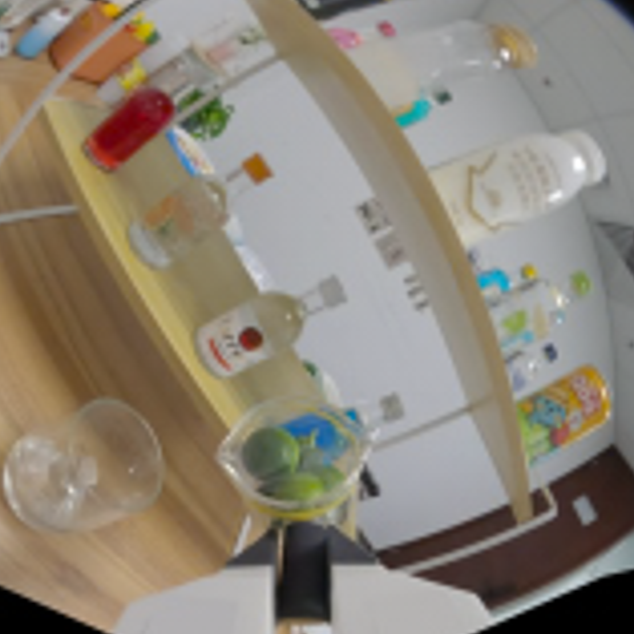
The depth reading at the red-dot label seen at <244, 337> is 20.7 centimeters.
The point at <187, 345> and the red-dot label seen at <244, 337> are 3.9 centimeters apart.
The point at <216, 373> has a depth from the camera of 22.0 centimeters.
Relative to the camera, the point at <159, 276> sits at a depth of 21.7 centimeters.
